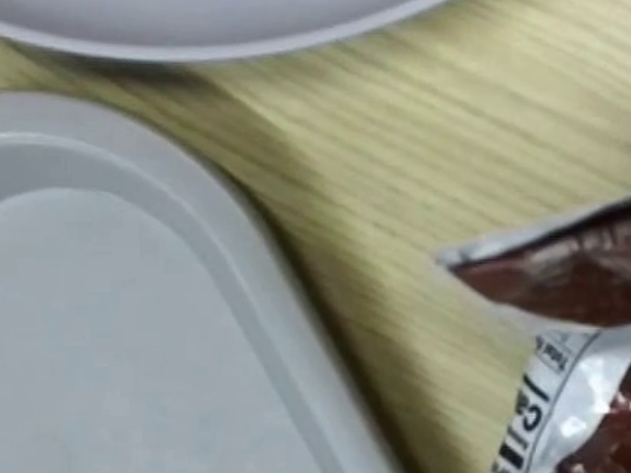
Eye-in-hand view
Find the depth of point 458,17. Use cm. Somewhere near 23.3 cm.
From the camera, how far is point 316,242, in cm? That's 24.8 cm.
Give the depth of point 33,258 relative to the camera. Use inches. Approximately 10.4 in.
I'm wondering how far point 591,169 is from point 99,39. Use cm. I get 9.9 cm.
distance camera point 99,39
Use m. About 0.238 m from the camera.
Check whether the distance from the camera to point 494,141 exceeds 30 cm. No
